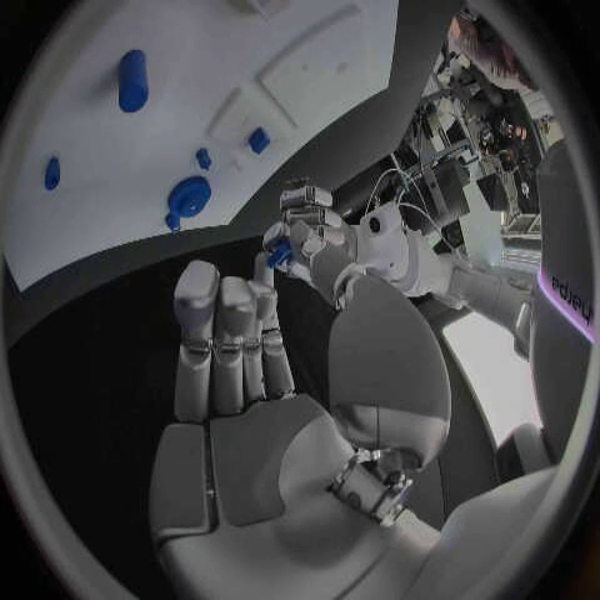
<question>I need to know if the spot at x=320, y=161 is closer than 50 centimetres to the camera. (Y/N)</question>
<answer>Y.</answer>
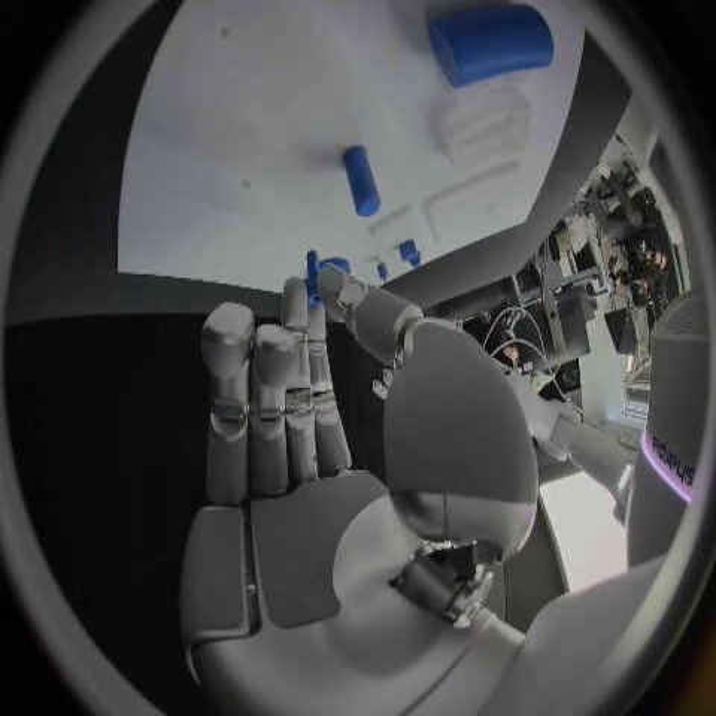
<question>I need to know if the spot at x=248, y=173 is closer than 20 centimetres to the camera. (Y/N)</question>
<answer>Y.</answer>
